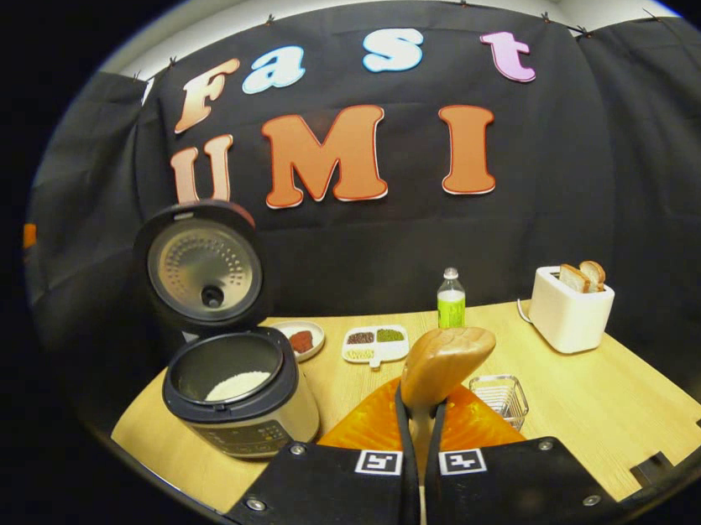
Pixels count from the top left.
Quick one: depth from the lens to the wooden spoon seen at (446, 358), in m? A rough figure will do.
0.09 metres
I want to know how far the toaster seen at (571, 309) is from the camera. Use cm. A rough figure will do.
39 centimetres
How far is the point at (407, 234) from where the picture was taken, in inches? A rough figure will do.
30 inches
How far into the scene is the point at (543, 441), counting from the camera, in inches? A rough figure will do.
2 inches
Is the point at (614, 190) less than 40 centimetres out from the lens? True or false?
False
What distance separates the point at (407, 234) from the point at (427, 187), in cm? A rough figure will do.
17 centimetres
